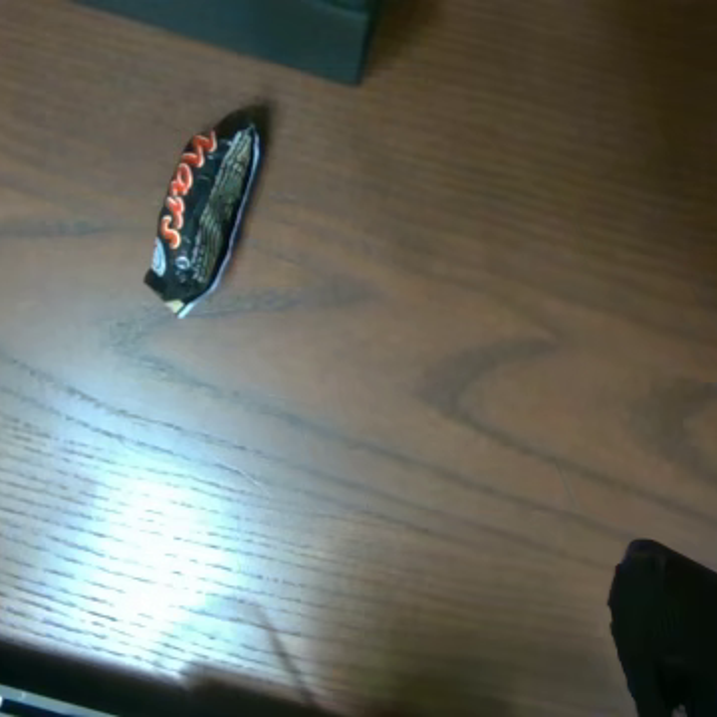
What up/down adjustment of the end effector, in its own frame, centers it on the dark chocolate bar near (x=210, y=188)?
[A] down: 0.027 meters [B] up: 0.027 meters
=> B
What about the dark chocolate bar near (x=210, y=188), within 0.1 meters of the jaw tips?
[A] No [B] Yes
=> A
